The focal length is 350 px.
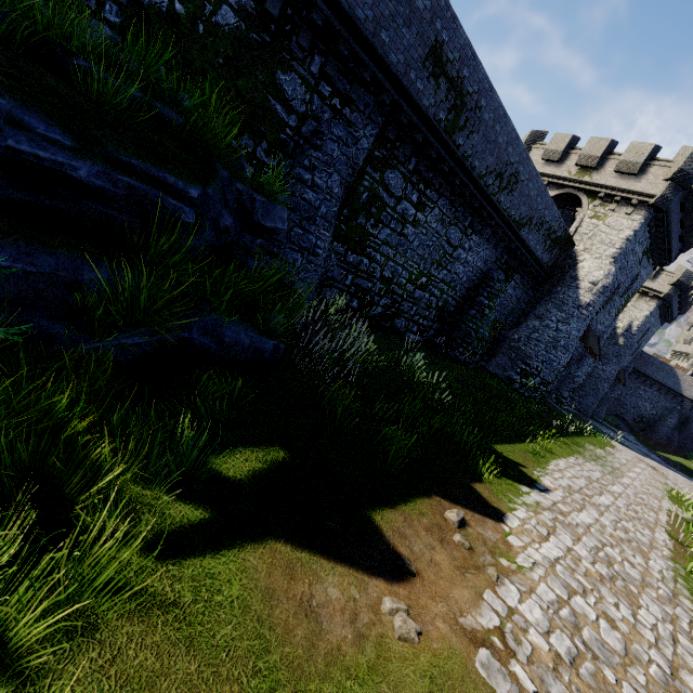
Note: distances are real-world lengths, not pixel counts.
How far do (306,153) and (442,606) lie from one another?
1127cm

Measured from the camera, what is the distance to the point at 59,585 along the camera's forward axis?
2.08 meters

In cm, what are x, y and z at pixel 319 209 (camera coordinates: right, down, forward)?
(-82, -424, 1073)

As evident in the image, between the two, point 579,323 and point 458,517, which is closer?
point 458,517

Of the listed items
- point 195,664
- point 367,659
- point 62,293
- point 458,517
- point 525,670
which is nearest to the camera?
point 195,664

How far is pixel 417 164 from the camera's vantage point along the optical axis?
13.4 m

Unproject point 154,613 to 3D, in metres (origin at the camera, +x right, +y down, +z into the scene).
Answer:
(-1.24, 1.72, 2.24)

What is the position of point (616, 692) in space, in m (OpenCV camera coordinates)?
(2.65, 3.40, 3.40)

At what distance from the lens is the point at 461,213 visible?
16.3 metres

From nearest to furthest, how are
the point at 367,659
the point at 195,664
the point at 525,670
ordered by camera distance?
the point at 195,664, the point at 367,659, the point at 525,670

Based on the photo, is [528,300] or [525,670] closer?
[525,670]

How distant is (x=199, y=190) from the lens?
5.04m

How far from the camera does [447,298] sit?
19.2m

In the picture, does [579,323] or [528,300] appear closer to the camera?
[579,323]

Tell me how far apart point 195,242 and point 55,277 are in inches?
75.7

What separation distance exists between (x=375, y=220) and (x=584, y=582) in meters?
12.3

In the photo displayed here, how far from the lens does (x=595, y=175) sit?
2328 centimetres

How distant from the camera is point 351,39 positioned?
9523mm

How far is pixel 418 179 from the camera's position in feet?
45.4

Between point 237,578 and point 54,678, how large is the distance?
1181mm

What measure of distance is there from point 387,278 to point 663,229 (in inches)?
829

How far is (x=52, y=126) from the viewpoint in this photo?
3551 millimetres

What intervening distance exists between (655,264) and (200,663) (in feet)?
118
